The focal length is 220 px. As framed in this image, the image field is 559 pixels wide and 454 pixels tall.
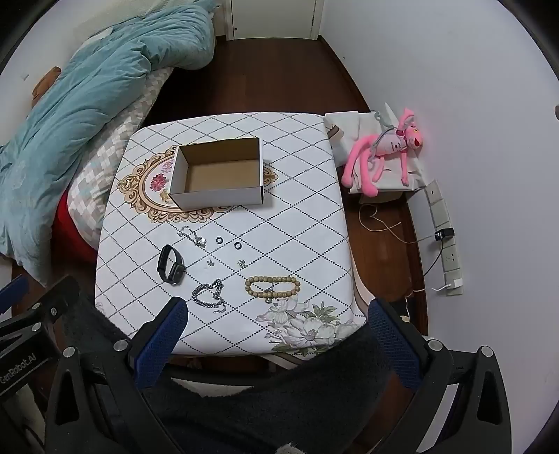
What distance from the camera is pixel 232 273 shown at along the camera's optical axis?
1.287ft

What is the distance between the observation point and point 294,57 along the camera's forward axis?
135.0cm

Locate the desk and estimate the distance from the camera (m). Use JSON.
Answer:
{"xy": [297, 224], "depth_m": 0.427}

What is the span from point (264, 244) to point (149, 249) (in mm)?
246

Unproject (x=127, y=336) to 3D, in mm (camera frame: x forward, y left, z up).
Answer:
(336, 317, -208)

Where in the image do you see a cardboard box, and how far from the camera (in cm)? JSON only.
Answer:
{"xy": [218, 175], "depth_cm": 44.9}

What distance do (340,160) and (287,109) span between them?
1.891 feet

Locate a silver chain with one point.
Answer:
[210, 296]

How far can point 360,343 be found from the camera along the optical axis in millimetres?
346

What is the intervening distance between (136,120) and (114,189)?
29.0 centimetres

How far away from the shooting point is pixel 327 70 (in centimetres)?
130.5

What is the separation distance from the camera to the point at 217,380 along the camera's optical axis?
0.354m

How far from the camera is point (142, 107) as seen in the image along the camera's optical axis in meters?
0.547

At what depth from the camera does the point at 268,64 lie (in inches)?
50.68

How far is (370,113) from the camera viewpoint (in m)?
0.833

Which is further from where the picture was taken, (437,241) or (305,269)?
(437,241)

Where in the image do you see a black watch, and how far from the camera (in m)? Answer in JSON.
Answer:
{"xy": [170, 264], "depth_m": 0.390}

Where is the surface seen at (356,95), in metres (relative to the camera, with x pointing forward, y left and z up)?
(1.160, -0.533, 0.967)

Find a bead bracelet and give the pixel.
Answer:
(273, 286)

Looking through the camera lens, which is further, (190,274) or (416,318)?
(416,318)

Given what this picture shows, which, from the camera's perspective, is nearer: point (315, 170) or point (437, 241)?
point (315, 170)

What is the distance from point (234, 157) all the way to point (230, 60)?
156.6 cm
